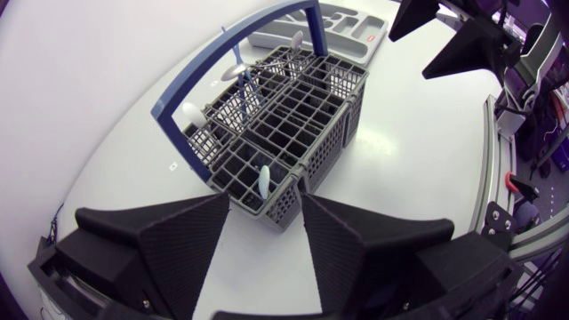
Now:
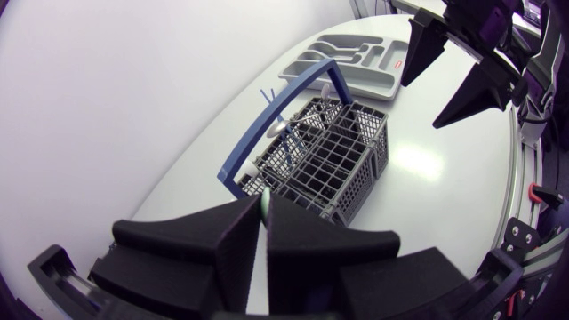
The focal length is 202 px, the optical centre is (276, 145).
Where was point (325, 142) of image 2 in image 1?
[293, 92]
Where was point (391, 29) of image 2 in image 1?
[367, 6]
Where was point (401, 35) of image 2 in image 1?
[377, 12]
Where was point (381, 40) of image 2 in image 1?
[356, 13]
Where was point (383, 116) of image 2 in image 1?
[363, 72]
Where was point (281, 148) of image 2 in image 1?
[236, 97]
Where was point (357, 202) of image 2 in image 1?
[325, 169]
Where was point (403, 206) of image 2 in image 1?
[375, 179]
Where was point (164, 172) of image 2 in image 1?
[105, 134]
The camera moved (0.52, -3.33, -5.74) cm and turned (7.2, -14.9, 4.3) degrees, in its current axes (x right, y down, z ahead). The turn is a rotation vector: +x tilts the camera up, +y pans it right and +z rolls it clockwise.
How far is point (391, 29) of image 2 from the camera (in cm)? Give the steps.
Match in image 1: (367, 6)
Lens distortion: too large to triangulate
Depth: about 59.9 cm
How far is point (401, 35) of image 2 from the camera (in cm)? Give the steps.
Match in image 1: (377, 12)
Lens distortion: too large to triangulate
Depth: about 55.4 cm
